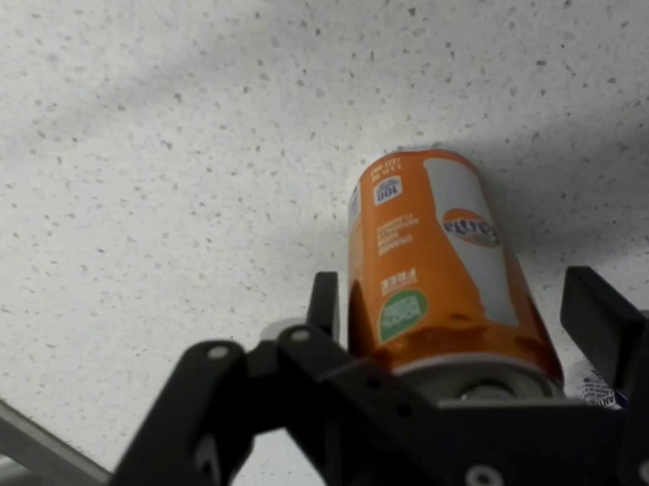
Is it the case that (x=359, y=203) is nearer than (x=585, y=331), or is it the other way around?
(x=585, y=331)

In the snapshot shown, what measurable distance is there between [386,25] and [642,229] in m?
0.14

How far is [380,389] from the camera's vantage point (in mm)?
88

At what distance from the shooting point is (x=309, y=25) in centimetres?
16.6

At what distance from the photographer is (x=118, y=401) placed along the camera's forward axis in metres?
0.29

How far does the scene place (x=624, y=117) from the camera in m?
0.18

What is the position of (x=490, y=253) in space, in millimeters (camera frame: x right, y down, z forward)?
(48, 3, 140)

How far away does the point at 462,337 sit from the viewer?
0.385 ft

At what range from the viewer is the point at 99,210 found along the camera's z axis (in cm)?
21.5

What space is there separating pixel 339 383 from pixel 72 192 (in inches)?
6.52

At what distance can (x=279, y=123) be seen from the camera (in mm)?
188

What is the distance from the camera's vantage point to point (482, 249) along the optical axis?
0.14 meters

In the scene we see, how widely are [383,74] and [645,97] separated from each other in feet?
0.32

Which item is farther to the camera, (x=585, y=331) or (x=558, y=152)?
(x=558, y=152)

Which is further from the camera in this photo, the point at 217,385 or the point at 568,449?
the point at 217,385

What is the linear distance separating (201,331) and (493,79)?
18.1 centimetres

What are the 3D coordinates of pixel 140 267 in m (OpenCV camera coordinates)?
(-0.083, 0.011, 0.233)
